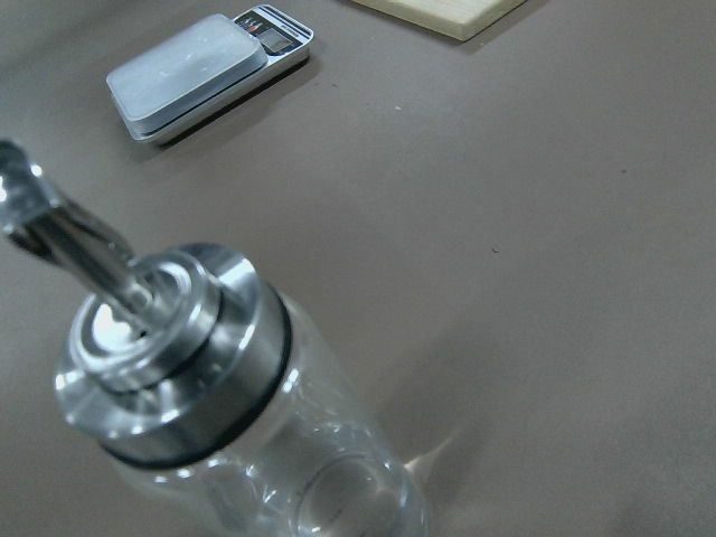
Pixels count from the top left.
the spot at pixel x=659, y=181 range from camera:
11.9 in
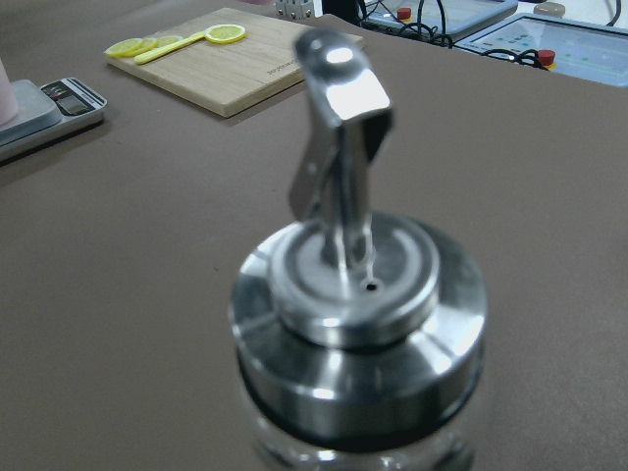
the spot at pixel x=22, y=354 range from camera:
11.7 in
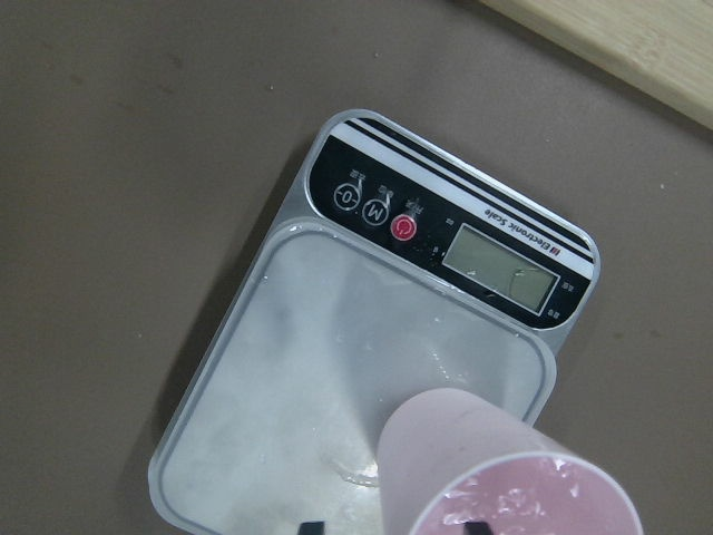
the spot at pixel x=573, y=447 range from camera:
10.9 in
